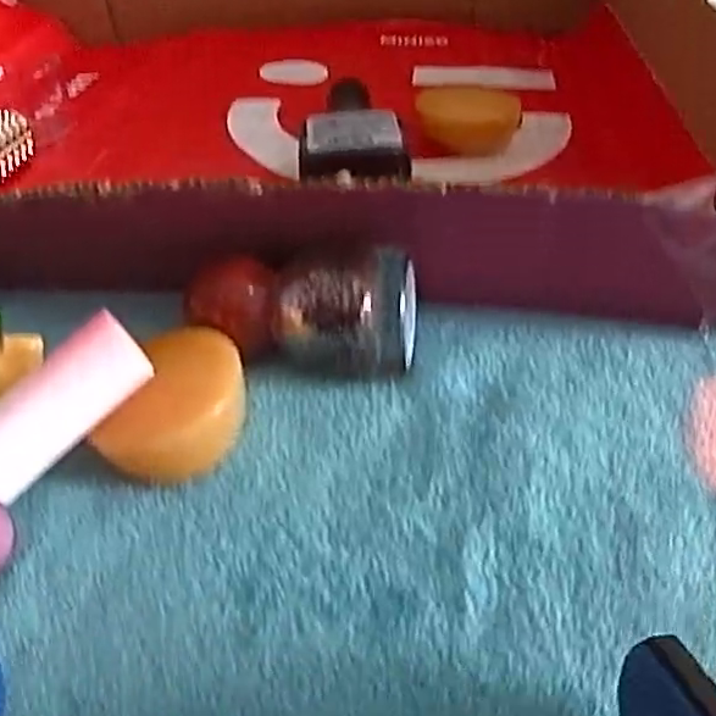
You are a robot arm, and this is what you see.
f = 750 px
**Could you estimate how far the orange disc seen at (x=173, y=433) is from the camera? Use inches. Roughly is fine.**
Around 6 in.

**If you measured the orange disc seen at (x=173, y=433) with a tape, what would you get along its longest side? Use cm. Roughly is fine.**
I make the orange disc seen at (x=173, y=433) about 4 cm.

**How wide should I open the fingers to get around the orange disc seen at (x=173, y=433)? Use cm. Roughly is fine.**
Around 2 cm across.

